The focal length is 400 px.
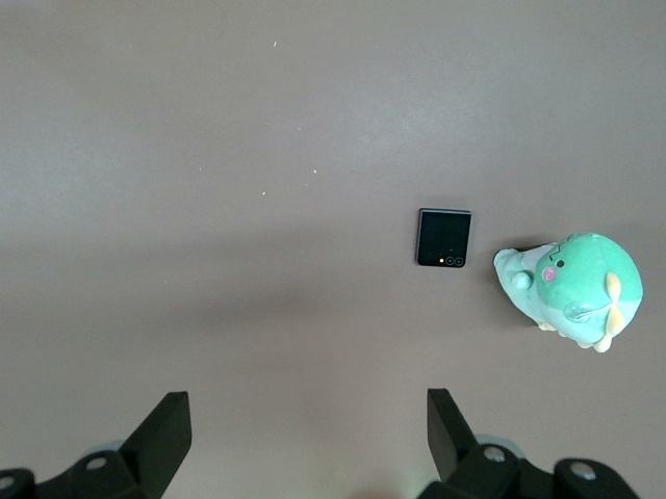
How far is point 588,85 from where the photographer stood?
0.541 metres

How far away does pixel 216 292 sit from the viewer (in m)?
0.620

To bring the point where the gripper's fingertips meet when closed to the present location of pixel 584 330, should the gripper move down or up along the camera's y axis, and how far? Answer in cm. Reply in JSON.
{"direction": "down", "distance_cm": 2.7}

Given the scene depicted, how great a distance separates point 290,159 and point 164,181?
0.189 meters

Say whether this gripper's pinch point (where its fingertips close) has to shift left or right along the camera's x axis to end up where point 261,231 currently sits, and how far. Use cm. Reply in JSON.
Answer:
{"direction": "left", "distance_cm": 9.9}

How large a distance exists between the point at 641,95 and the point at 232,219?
1.946 feet

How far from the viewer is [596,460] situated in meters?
0.655

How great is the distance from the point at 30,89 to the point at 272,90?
346mm

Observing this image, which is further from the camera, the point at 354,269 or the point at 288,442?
the point at 288,442

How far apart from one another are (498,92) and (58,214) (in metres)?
0.665

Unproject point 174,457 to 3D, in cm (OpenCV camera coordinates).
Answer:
(-5.3, 6.8, 13.2)

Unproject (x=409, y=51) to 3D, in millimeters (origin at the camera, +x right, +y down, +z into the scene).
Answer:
(100, -270, 541)

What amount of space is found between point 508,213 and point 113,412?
0.705 metres

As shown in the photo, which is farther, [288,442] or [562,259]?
[288,442]

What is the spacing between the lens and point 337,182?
580mm

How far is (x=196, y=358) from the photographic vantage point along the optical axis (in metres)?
0.643

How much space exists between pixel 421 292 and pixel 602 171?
0.305m

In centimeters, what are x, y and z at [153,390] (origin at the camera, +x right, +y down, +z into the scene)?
(-29.9, 22.9, 65.7)

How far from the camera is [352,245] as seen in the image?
23.55 inches

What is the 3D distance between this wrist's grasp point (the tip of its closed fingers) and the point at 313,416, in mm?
537

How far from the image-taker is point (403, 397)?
2.116 ft

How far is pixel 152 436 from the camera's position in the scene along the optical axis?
121 mm

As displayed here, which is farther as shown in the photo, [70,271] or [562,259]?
[70,271]

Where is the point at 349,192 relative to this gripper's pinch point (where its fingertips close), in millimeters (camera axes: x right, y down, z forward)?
(30, -144, 419)

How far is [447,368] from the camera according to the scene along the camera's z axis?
0.632 metres
